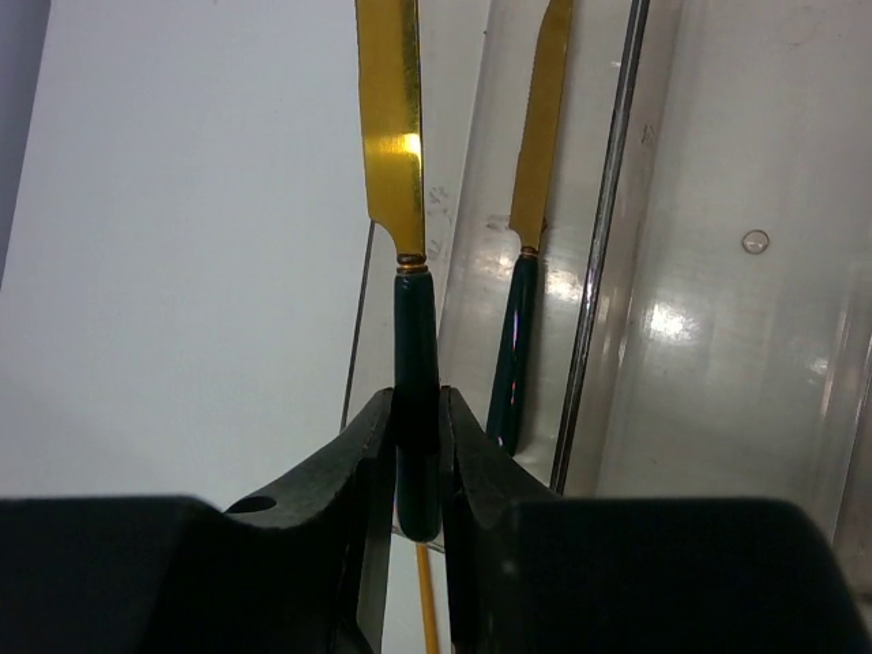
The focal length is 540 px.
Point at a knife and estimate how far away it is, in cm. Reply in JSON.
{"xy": [549, 64], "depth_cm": 21.0}
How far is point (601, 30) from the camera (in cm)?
20.6
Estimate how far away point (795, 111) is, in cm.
17.6
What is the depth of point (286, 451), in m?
0.282
